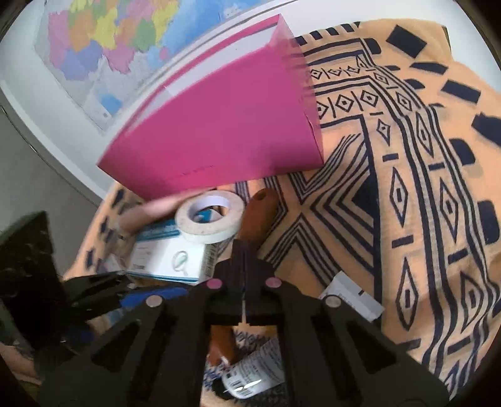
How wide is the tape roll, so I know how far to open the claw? 56 mm
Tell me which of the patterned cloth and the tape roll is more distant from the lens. The tape roll
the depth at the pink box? 127 mm
